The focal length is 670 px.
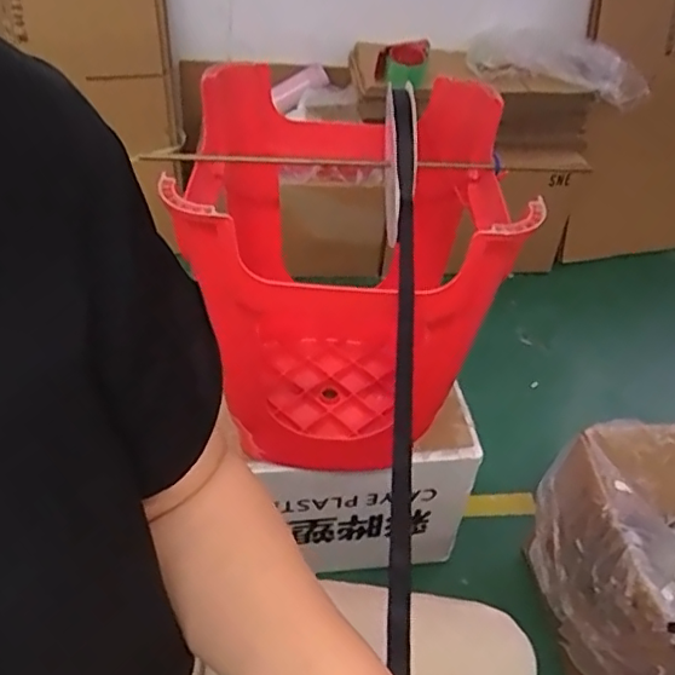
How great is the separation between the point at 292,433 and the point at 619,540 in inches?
18.26

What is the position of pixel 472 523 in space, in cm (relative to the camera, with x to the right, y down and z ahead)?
(26.0, 35.7, 129.8)

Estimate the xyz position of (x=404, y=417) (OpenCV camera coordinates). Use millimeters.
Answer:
(55, 66, 555)

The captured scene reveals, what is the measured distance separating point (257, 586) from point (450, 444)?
691 mm

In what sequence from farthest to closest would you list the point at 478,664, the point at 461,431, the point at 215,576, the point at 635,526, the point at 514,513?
the point at 514,513 → the point at 461,431 → the point at 635,526 → the point at 478,664 → the point at 215,576

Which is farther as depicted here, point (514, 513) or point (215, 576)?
point (514, 513)

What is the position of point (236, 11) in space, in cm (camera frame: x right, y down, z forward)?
(-24.1, -77.7, 160.7)

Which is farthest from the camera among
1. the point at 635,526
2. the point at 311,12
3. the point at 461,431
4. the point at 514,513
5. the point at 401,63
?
the point at 311,12

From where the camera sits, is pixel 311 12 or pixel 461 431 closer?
pixel 461 431

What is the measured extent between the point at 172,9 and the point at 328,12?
1.451ft

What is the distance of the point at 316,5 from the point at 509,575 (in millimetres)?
1464

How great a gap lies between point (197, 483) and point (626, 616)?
2.332 ft

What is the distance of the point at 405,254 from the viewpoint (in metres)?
0.697

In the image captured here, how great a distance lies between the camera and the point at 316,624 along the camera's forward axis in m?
0.328

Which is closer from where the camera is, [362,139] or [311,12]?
[362,139]

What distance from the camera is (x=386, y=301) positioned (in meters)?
1.081

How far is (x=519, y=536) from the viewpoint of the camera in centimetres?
125.8

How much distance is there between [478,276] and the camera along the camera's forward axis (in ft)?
2.164

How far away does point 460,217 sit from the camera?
0.907 meters

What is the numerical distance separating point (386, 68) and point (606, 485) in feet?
3.393

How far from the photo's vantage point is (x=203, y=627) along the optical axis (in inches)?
13.86

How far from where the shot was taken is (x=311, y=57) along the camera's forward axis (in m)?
1.719

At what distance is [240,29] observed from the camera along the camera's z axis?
5.304ft
